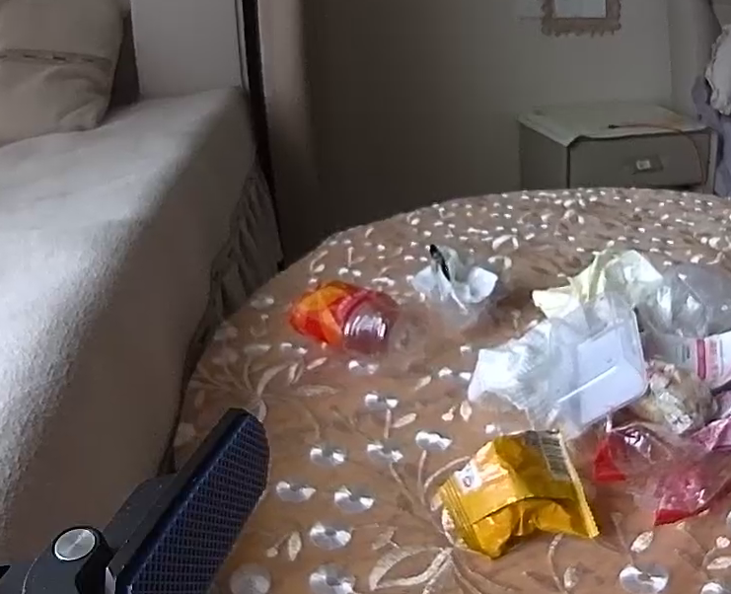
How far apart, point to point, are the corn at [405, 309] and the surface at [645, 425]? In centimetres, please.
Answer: No corn in view.
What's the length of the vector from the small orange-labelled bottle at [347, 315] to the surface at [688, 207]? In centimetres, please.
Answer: About 49.7cm.
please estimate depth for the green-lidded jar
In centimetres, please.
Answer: Not in this picture.
